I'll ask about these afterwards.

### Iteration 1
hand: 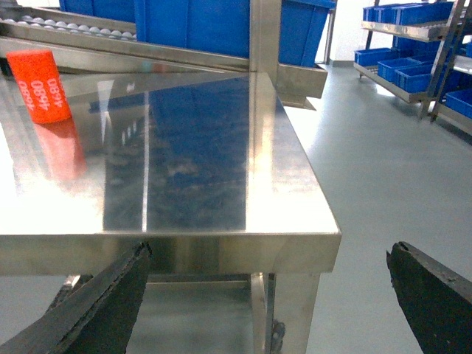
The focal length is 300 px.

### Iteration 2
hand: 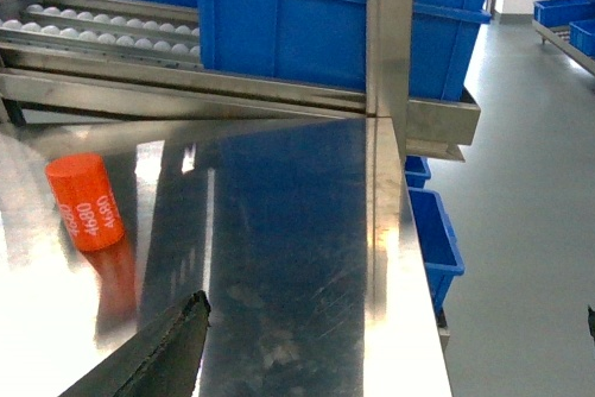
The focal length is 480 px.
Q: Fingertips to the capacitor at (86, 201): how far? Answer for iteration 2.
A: 0.415 m
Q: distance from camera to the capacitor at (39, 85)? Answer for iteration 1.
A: 0.356 m
